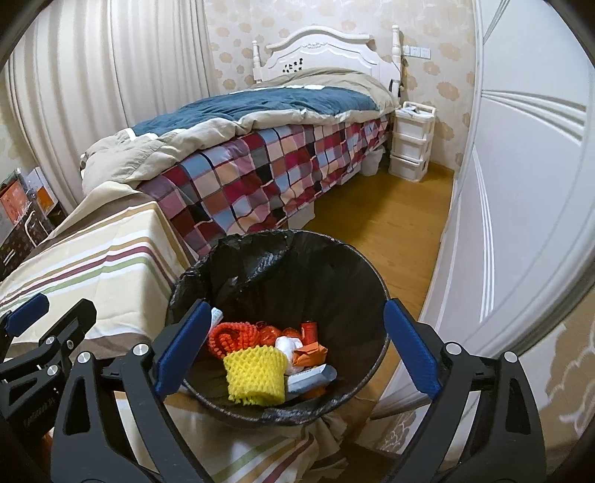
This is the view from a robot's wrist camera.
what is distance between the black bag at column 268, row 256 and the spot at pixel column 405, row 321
Around 10.9 in.
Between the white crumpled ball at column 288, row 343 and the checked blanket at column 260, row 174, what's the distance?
roughly 20.9 in
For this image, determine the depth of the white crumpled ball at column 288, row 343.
11.4 in, roughly.
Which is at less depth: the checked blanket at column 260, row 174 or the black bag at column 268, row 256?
the black bag
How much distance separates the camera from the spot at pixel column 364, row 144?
I'd estimate 48.2 in.
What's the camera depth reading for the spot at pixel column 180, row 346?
Around 2.9 in.
